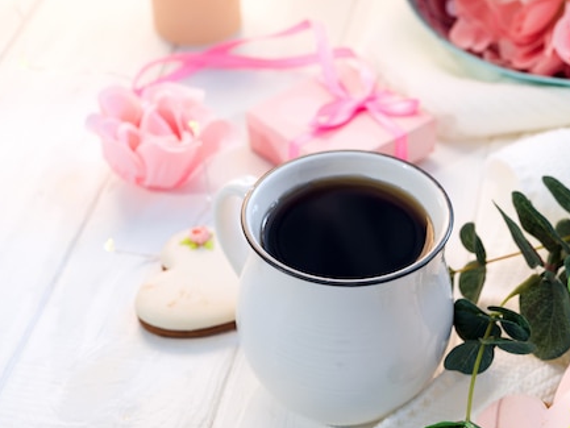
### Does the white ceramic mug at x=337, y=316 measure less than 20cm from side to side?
yes

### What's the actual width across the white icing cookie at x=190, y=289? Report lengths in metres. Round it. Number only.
0.05

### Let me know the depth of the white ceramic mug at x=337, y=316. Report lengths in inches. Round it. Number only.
20

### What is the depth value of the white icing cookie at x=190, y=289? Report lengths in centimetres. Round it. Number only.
61

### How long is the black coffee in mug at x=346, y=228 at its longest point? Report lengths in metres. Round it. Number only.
0.07

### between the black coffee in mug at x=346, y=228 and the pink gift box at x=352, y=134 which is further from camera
pink gift box

